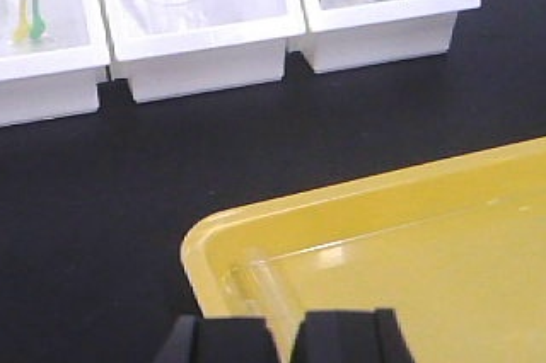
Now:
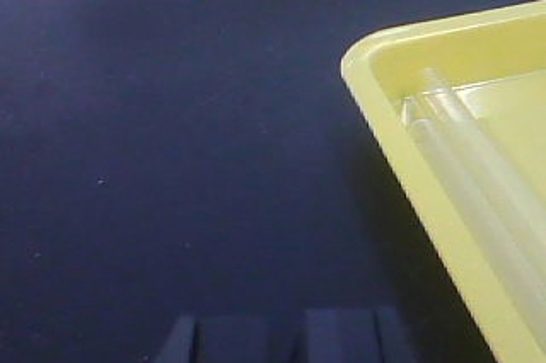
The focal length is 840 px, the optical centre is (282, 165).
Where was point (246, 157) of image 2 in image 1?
[101, 330]
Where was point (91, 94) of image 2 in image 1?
out of view
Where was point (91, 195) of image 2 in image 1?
out of view
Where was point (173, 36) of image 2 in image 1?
[31, 196]
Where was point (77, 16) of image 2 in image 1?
out of view
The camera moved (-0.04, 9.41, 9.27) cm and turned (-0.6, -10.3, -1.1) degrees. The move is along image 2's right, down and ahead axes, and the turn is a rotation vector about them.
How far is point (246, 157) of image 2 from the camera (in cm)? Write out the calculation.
In image 1: (101, 330)
Lens distortion: small
With the camera's turn undone = (101, 330) rotated by (0.6, 10.3, 1.1) degrees = (252, 315)
Shift in y = 315 - 157 = 158 px
Pixels from centre = 315 - 165 = 150 px
Depth = (focal length * move down - pixels from centre * move ahead) / shift = (840 * 9.41 - 150 * 9.27) / 158 = (7904.4 - 1390.5) / 158 = 6513.9 / 158 = 41.2 cm
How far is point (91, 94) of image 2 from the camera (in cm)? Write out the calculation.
In image 1: out of view, so can't triangulate
Estimated depth: about 47.6 cm
